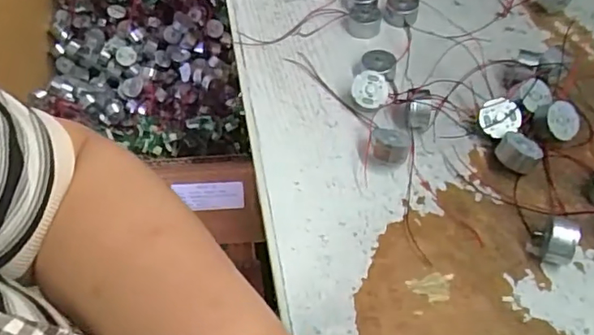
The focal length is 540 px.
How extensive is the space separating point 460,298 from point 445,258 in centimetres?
2.2

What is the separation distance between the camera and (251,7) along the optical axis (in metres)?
0.415

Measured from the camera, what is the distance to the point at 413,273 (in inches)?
11.08

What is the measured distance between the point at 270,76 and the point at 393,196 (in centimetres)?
12.5

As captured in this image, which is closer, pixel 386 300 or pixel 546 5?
pixel 386 300

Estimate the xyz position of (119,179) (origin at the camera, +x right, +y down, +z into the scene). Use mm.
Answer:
(-91, 6, 279)

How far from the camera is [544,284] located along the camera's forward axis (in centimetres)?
27.5

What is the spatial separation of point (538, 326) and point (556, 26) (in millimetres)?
234

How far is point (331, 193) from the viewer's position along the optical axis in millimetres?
312

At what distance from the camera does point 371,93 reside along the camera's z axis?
0.339 m

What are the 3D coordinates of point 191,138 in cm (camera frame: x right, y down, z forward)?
(-11.1, -3.0, 56.8)

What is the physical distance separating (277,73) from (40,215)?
0.178 m

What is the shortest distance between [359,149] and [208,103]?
0.357 metres

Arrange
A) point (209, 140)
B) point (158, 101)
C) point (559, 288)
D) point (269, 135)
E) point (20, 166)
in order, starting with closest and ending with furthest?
point (20, 166) → point (559, 288) → point (269, 135) → point (209, 140) → point (158, 101)

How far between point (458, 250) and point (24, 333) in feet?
0.678

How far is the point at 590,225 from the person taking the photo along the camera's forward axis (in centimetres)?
29.2

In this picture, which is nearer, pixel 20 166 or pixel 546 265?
pixel 20 166

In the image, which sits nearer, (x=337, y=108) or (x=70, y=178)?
(x=70, y=178)

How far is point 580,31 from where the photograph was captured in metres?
0.386

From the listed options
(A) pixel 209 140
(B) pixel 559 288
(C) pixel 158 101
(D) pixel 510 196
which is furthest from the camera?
(C) pixel 158 101

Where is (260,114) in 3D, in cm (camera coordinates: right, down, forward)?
(-2.4, -3.5, 35.1)

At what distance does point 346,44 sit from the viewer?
0.386 metres

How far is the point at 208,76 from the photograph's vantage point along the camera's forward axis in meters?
0.636
